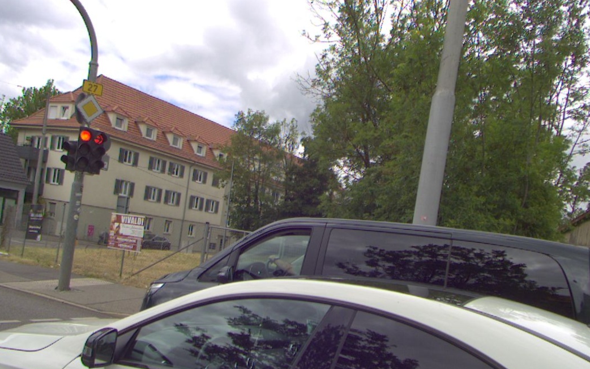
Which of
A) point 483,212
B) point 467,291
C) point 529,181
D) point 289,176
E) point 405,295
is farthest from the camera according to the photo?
point 289,176

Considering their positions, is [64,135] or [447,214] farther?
[64,135]

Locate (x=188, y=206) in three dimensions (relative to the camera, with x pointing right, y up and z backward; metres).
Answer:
(-11.60, -2.38, -60.85)

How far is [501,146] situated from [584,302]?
9134 millimetres

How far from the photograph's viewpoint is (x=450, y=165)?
1094 cm

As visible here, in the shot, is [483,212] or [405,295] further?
[483,212]

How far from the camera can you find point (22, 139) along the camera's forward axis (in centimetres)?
5312

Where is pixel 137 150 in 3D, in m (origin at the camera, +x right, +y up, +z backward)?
(-15.12, 3.03, -53.96)

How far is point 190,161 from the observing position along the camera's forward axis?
5982 centimetres

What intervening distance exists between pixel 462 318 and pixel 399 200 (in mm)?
10063

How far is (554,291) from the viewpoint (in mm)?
4027

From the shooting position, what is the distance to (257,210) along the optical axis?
4330 cm

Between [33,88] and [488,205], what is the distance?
61.8 metres

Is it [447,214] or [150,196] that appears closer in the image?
[447,214]

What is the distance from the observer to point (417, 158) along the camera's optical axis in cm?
1069

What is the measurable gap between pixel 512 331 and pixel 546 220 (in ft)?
41.0

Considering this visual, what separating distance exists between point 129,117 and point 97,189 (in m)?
7.56

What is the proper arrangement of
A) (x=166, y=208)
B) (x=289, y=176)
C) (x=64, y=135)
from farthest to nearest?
(x=166, y=208) → (x=64, y=135) → (x=289, y=176)

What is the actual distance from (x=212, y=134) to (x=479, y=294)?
67.8 metres

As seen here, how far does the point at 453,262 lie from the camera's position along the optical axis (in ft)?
14.7

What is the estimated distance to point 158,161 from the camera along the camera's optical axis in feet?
186

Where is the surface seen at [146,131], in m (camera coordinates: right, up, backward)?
(-14.62, 4.89, -55.69)

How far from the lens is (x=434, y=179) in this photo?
956 centimetres
